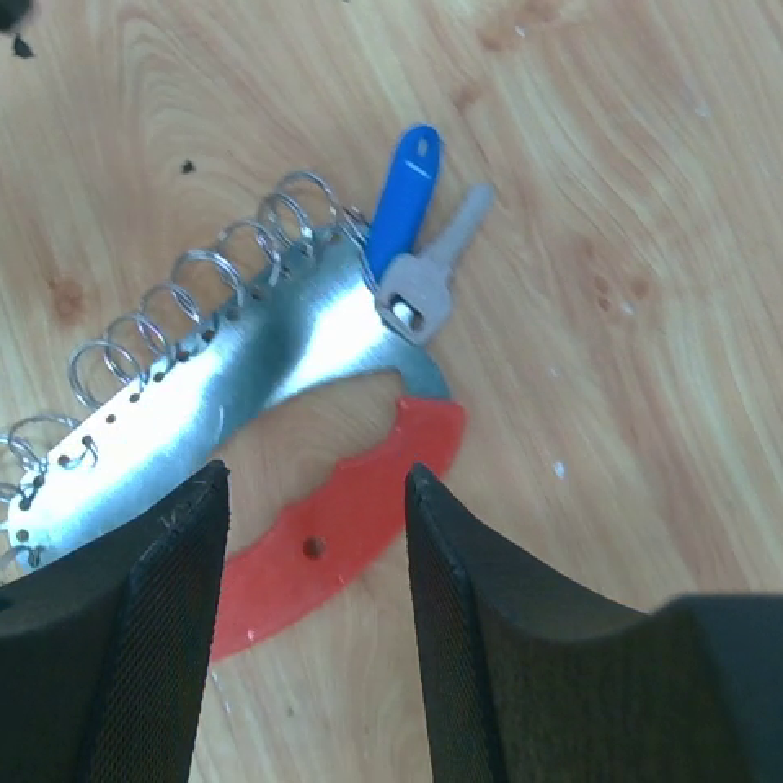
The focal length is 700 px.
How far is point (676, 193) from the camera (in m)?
0.21
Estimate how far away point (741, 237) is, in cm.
20.3
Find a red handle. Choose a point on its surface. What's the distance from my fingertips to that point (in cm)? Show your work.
Where the fingertips would meet: at (314, 480), depth ≈ 14.9 cm
Red handle: at (331, 530), depth ≈ 20.7 cm
Ahead = object depth - fingertip depth = 20.7 - 14.9 = 5.8 cm
Right of the fingertips ≈ 0.3 cm
Down from the fingertips ≈ 2.3 cm
Total distance = sqrt(ahead^2 + right^2 + down^2) = sqrt(5.8^2 + 0.3^2 + 2.3^2) = 6.2 cm
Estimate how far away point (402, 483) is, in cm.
20.5
